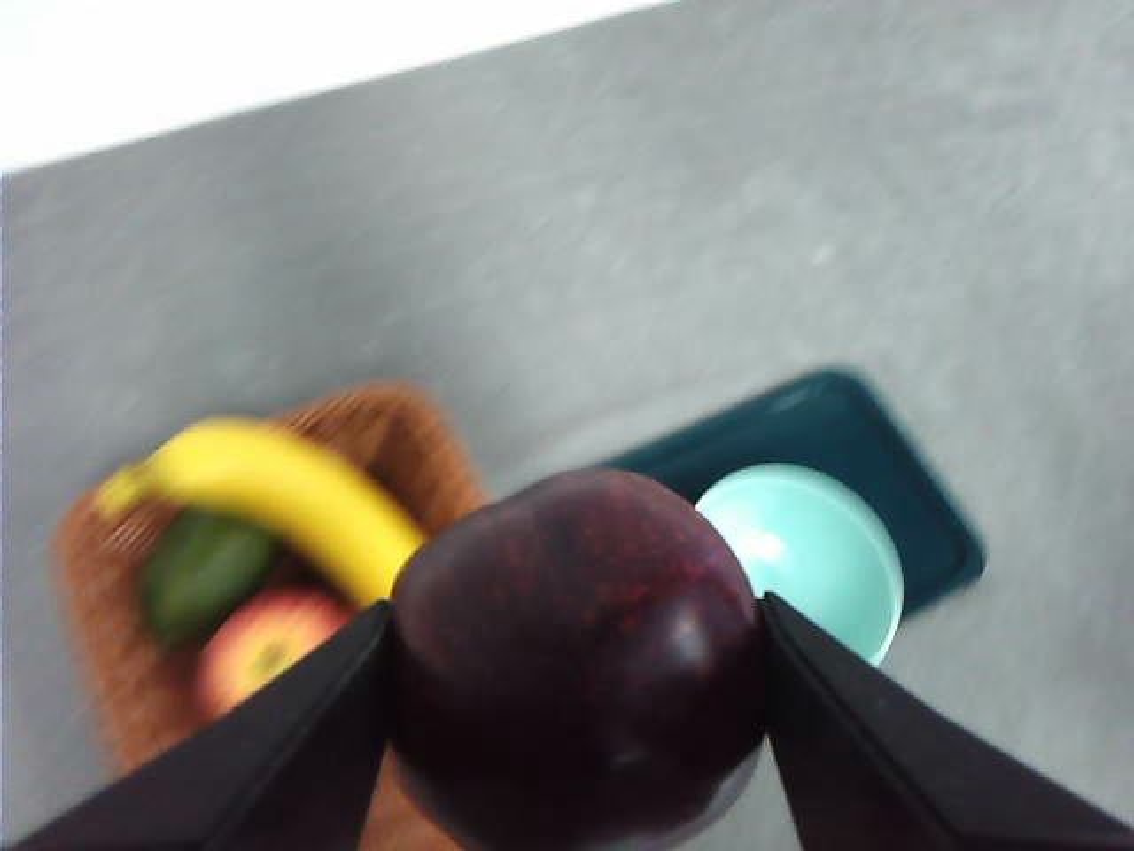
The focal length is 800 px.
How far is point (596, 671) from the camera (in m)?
0.093
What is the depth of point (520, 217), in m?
0.580
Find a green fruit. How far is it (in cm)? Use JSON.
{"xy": [204, 571], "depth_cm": 38.7}
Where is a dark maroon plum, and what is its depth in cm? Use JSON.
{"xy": [580, 655], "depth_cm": 9.4}
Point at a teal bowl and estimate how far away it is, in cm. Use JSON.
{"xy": [807, 555], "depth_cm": 47.6}
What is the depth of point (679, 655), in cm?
9.6
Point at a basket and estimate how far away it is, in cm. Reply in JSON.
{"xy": [107, 658], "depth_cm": 37.3}
